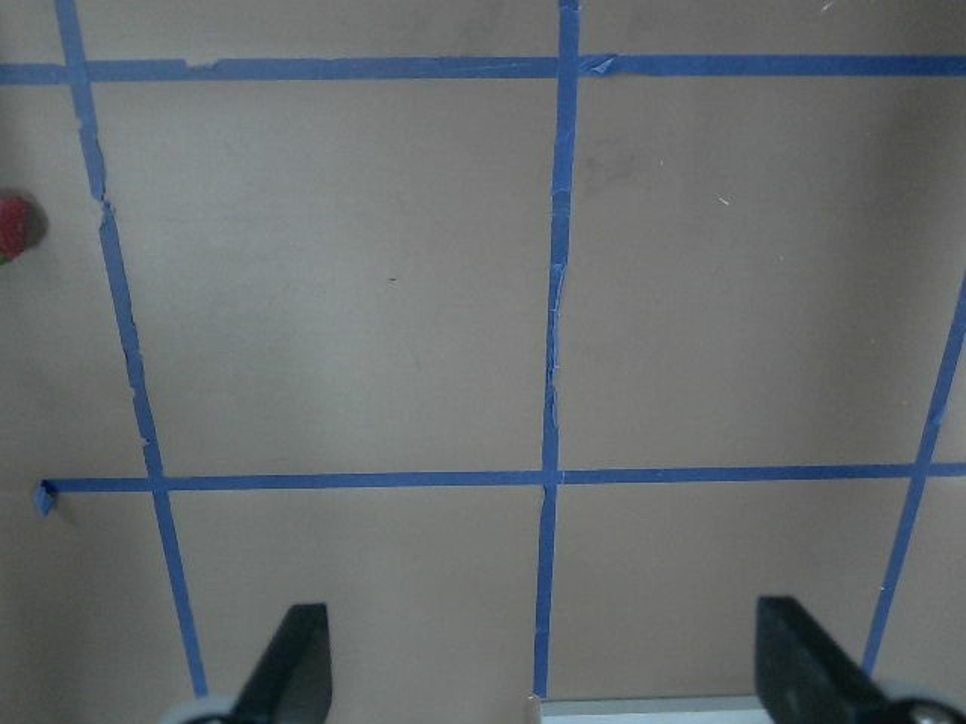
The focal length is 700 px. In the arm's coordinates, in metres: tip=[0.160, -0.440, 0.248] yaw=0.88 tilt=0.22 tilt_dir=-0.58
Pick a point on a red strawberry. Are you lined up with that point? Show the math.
Red strawberry: at (15, 207)
Spot straight below the gripper: (497, 326)
Error right in the picture ≈ -0.246 m
Error up in the picture ≈ 0.077 m
Picture right, in the arm's axes = (cos(yaw), sin(yaw)) = (cos(0.88), sin(0.88)) = (0.637, 0.771)
Picture up, in the arm's axes = (-sin(yaw), cos(yaw)) = (-0.771, 0.637)
Move = error right · picture right + error up · picture up = -0.246 · (0.637, 0.771) + 0.077 · (-0.771, 0.637) = (-0.216, -0.141) m
Target = tip + move = (0.160, -0.440) + (-0.216, -0.141) = (-0.056, -0.581) m
Length of the move = √((-0.216)² + (-0.141)²) = 0.258 m
Lined up (within 0.02 m)? 0.258 ≥ 0.02, so no
